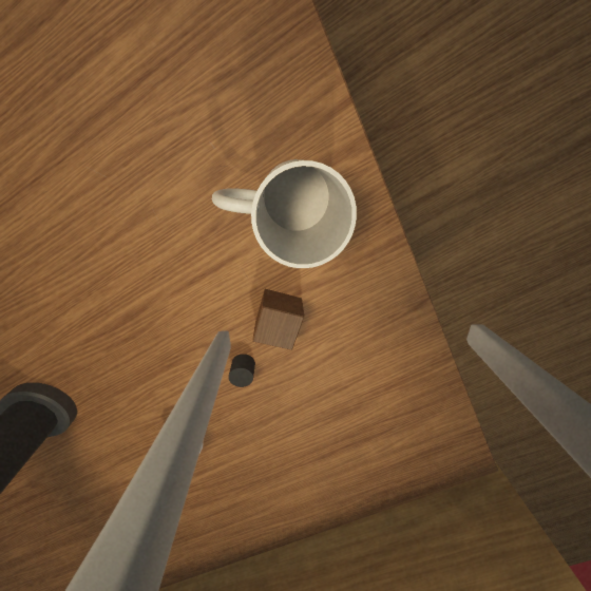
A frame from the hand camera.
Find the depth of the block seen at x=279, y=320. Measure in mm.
I'd estimate 308 mm.

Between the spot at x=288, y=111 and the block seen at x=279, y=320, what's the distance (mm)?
They're about 205 mm apart.

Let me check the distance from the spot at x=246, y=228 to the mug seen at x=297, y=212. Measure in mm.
Roughly 58 mm in a straight line.

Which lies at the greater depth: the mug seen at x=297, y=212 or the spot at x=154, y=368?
The spot at x=154, y=368 is more distant.

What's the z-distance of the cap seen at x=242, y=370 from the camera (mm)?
360 mm, roughly.

